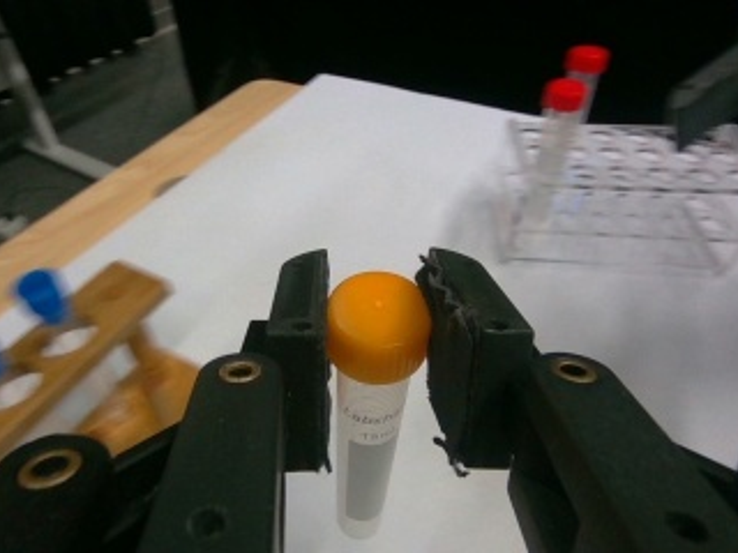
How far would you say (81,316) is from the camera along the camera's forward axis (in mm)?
212

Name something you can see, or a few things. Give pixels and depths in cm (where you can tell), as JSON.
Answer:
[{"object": "clear plastic rack", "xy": [637, 183]}, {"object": "orange-capped test tube", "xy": [374, 326], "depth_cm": 9.0}]

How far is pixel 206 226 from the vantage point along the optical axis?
1.297ft

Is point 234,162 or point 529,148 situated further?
point 234,162

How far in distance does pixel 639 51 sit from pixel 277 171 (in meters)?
0.75

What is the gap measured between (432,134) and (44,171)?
1.53m

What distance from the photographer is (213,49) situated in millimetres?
1391

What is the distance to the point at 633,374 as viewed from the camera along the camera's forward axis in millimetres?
306

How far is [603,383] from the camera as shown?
0.07 meters

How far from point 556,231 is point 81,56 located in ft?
7.77

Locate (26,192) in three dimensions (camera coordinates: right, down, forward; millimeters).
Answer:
(-1056, -260, 1457)

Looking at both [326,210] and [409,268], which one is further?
[326,210]

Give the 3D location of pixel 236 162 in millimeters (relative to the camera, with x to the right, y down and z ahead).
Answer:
(-126, -108, 465)

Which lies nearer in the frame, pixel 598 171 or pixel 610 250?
pixel 598 171

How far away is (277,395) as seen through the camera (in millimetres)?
65

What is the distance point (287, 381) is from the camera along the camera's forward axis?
0.251 feet

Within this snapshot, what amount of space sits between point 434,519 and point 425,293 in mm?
184

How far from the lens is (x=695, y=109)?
0.673ft
